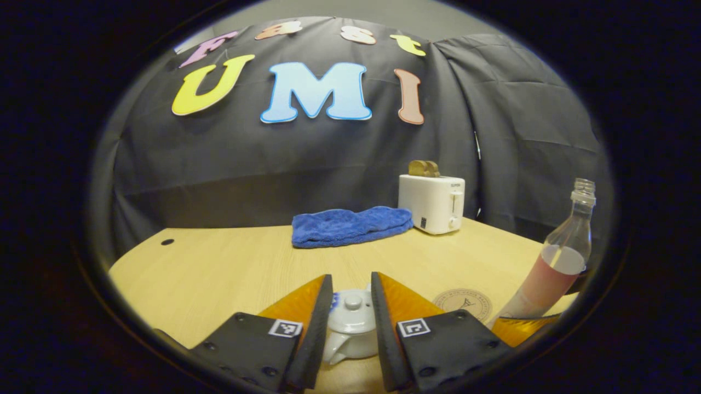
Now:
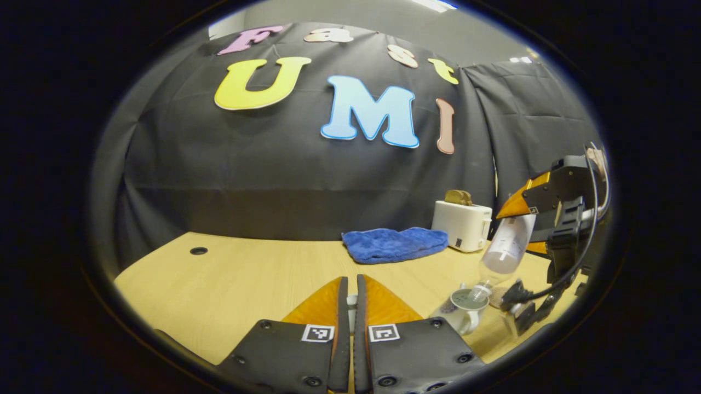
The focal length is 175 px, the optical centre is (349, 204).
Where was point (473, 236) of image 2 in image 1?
[440, 213]
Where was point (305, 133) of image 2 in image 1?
[248, 122]
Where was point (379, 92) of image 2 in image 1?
[324, 71]
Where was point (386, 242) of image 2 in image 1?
[335, 224]
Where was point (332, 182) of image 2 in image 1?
[276, 166]
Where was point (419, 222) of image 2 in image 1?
[386, 200]
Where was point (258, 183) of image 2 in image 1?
[211, 175]
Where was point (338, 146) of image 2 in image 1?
[279, 129]
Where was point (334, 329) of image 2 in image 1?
on the gripper
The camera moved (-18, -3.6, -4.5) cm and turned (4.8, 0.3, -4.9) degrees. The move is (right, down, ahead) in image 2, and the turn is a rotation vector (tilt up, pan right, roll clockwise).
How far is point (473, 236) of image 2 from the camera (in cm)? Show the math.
Match in image 1: (440, 213)
Lens distortion: too large to triangulate
Depth ≈ 49.8 cm
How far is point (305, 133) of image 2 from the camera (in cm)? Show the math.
Match in image 1: (248, 122)
Lens distortion: too large to triangulate
Depth ≈ 54.3 cm
